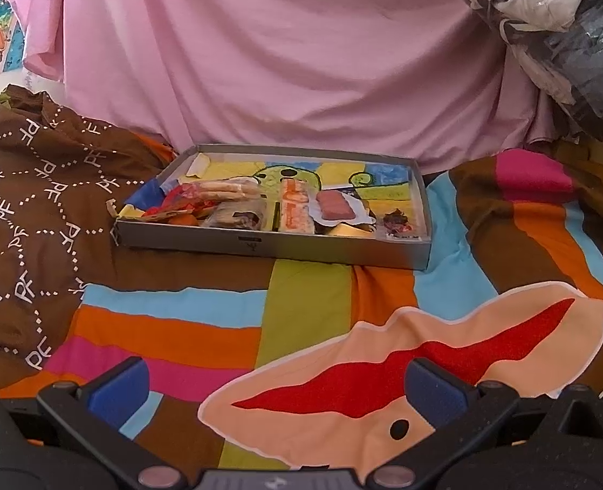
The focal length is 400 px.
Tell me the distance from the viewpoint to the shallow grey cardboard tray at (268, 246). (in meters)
0.404 m.
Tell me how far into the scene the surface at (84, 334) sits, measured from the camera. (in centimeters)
32.3 cm.
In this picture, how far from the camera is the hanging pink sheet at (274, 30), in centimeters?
57.5 cm.
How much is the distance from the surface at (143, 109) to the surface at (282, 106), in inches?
9.1 in.
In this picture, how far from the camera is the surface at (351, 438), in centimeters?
24.9 cm.
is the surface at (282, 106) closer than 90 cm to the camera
Yes.
